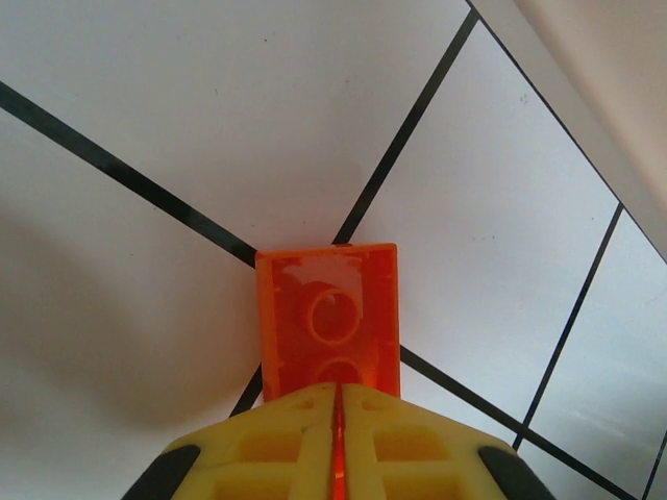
> i need the depth for the point at (267, 454)
No need to be exact.
Approximately 7 centimeters.
> How far is the point at (380, 319) from where the picture was taken? No need to be exact.
Roughly 10 centimeters.
> What is the Euclidean distance between the point at (169, 25) and the point at (267, 454)? No need to be exact.
9 centimeters or so.
> distance from camera to the point at (169, 25)? No need to be exact.
It's 8 centimeters away.
